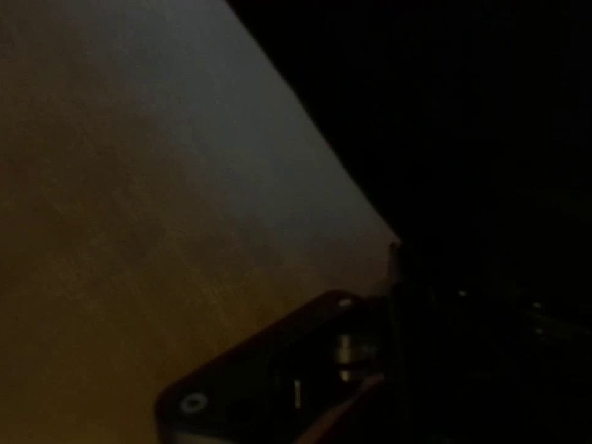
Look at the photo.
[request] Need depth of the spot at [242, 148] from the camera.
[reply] 320 millimeters.
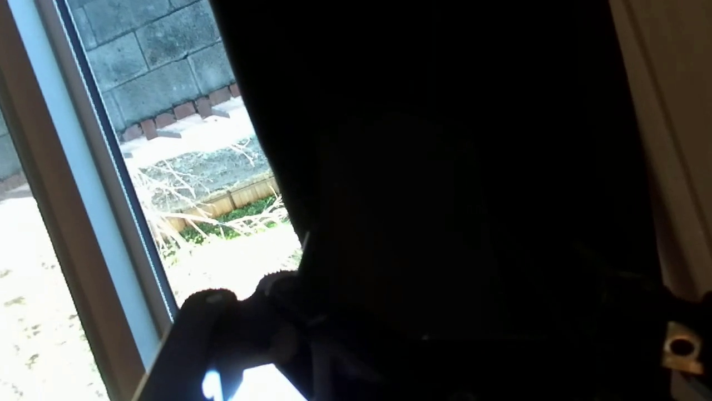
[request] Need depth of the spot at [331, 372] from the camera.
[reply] 98 millimeters.
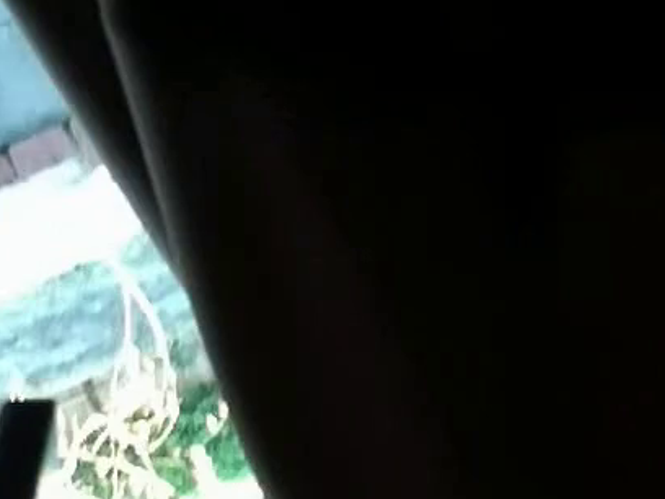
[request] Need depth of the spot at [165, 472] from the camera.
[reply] 2569 millimeters.
